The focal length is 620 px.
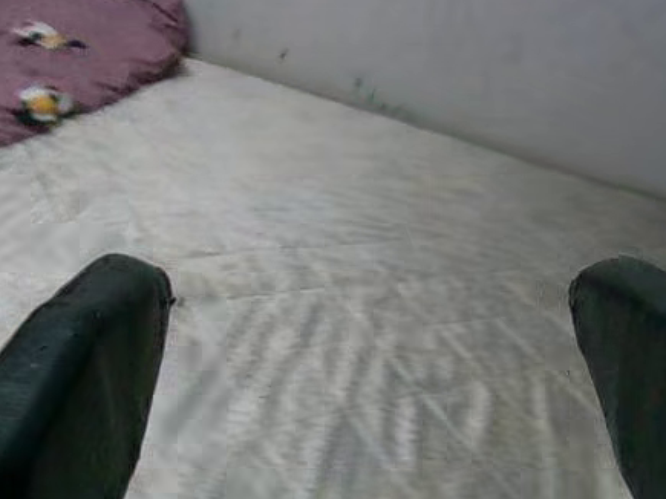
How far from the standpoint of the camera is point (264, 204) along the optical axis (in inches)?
36.78

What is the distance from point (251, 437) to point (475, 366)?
0.950ft

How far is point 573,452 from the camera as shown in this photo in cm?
64.7

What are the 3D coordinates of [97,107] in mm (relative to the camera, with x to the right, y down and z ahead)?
(-418, -251, 1094)

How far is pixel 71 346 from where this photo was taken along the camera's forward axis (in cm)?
6.8

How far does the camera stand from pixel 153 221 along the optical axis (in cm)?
83.0

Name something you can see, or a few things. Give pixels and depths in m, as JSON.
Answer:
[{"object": "mattress", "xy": [340, 280], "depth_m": 0.811}]

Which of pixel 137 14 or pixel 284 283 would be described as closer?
pixel 284 283

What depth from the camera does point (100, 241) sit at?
0.763 meters

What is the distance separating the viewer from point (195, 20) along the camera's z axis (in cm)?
143.9

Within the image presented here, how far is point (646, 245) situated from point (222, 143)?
30.64 inches

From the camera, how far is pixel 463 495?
1.860 ft

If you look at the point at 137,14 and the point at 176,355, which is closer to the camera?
the point at 176,355

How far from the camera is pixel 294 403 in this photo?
614mm

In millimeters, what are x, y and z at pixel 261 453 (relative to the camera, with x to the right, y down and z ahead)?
(-64, 180, 553)

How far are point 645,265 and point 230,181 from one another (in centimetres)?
91.0

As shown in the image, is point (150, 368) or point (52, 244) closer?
point (150, 368)

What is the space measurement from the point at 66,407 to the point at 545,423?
0.684 metres
